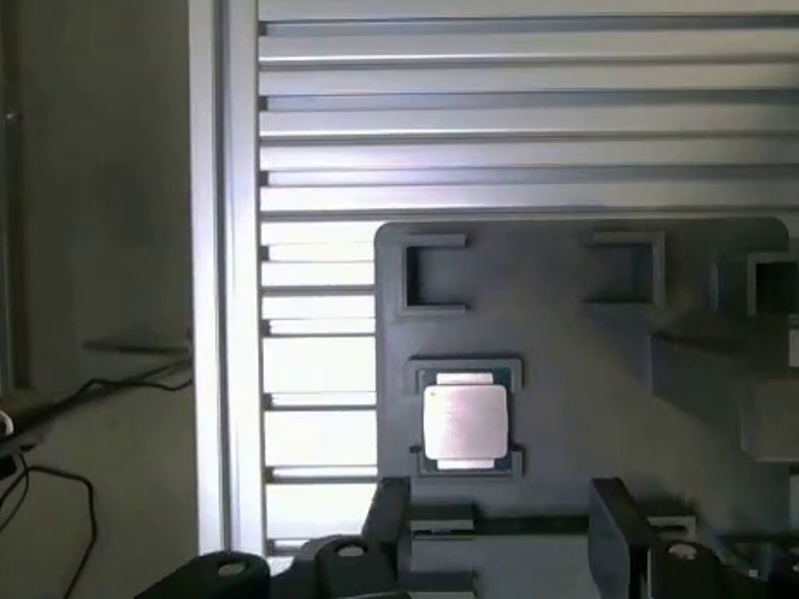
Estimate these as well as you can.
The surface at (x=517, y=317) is 0.0 centimeters above the tabletop.
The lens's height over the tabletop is 35.6 centimeters.
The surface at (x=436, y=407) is 1.9 centimeters above the tabletop.
